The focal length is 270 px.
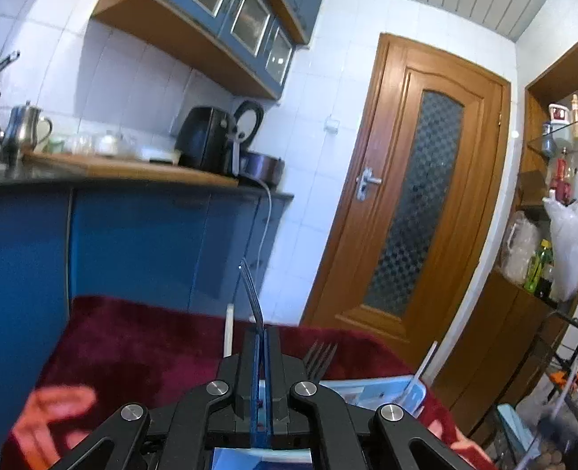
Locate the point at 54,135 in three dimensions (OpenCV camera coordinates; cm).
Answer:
(-72.4, -34.5, 59.1)

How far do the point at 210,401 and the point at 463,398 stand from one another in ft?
4.481

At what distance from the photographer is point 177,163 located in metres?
1.029

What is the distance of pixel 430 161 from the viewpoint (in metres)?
1.311

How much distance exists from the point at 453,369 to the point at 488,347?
29.8 centimetres

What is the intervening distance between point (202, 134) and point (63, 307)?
2.747 ft

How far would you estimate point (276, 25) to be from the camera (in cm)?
112.0

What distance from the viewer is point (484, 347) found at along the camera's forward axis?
3.115 ft

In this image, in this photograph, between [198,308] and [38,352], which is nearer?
[38,352]

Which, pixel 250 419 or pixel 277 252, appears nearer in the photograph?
pixel 250 419

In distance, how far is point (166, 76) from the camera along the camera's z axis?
3.282ft

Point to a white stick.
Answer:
[229, 329]

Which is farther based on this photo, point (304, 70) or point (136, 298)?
point (304, 70)

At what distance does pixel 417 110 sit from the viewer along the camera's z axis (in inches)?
50.68

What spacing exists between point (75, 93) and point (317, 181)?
48.97 inches

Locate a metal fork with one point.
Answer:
(250, 291)

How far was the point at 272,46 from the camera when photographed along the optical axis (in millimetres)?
1166

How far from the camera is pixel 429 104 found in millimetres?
1269

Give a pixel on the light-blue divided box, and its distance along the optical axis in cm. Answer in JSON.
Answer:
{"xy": [377, 391], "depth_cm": 21.4}

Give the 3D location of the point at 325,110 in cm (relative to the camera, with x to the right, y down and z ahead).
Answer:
(21.8, -71.0, 144.4)
